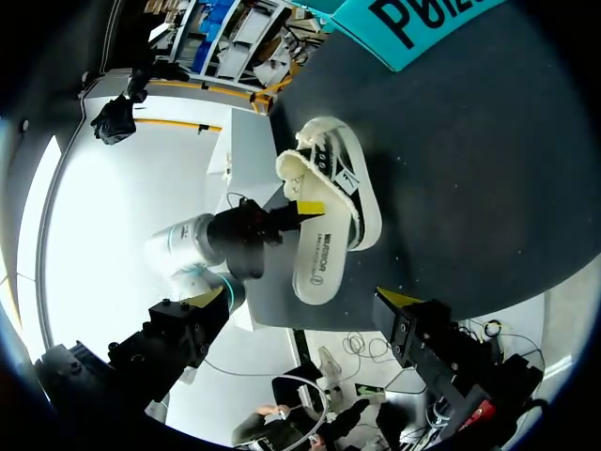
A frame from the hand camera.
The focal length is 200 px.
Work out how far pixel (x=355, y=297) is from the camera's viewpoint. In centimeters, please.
31.7
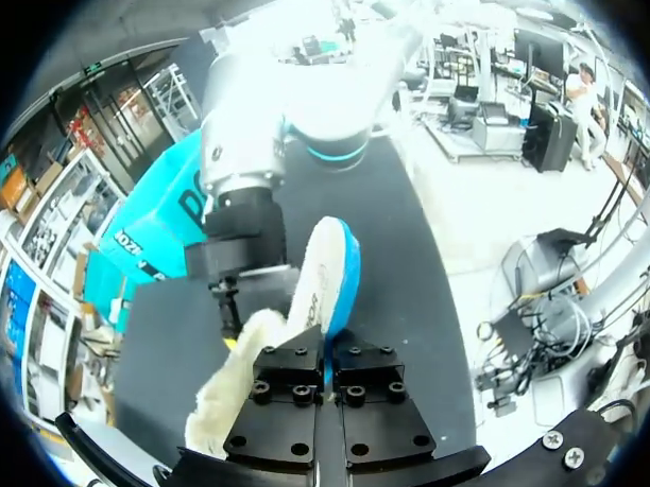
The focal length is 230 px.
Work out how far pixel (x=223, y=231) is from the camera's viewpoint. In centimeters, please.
19.9
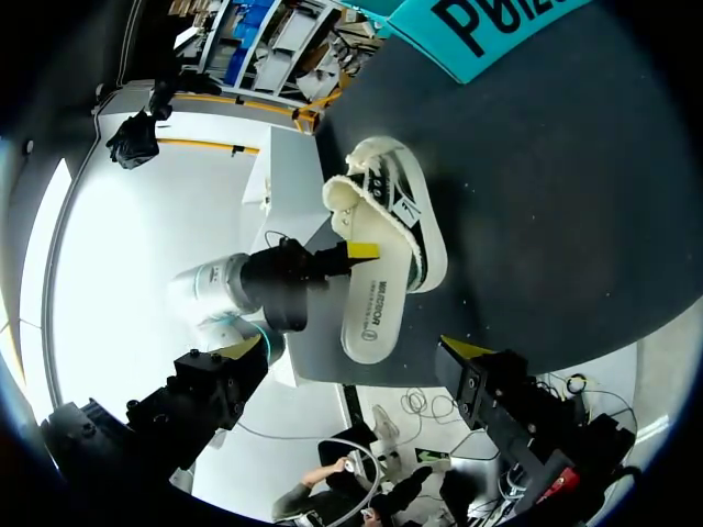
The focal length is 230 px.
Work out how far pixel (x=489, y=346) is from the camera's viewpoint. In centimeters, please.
22.4
